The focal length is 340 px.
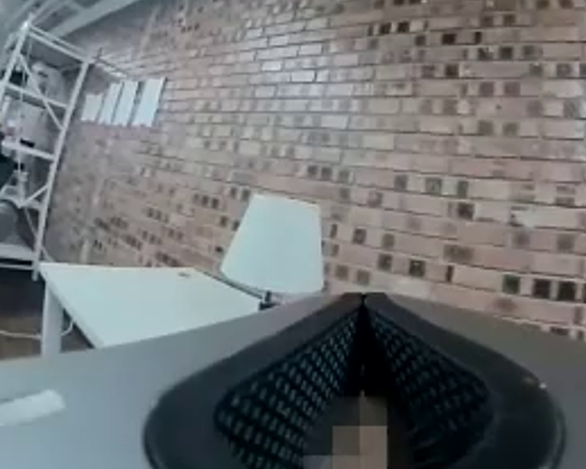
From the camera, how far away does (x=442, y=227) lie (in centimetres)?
91.2

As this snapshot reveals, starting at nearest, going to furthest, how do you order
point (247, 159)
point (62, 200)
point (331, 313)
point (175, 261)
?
point (331, 313), point (247, 159), point (175, 261), point (62, 200)

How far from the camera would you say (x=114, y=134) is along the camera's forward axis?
2083 millimetres

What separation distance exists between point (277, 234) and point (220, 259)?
2.595ft

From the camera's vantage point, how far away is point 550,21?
0.686 metres

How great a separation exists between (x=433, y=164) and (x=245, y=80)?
3.033 feet

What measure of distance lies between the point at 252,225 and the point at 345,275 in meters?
0.482

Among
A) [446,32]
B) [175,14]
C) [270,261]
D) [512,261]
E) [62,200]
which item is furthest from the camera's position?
[62,200]

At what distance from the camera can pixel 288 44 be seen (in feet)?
4.185

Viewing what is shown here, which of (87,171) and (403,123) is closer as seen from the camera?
(403,123)

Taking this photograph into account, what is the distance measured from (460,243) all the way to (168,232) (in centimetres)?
127.9

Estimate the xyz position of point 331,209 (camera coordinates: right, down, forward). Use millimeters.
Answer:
(124, -79, 1125)

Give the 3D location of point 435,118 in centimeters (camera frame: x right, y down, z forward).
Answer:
(42.4, -33.3, 91.7)

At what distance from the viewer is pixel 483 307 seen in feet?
2.777

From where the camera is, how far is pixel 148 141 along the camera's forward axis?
182.2cm

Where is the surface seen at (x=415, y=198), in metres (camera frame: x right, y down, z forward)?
(0.354, -0.096, 0.959)

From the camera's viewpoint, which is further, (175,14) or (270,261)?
(175,14)

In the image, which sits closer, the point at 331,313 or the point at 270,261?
the point at 331,313

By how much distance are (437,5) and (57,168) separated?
3.048 m

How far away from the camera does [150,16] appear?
2.060 m

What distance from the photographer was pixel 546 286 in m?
0.749

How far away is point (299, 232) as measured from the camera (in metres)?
0.684

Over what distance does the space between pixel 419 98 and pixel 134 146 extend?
5.350 ft
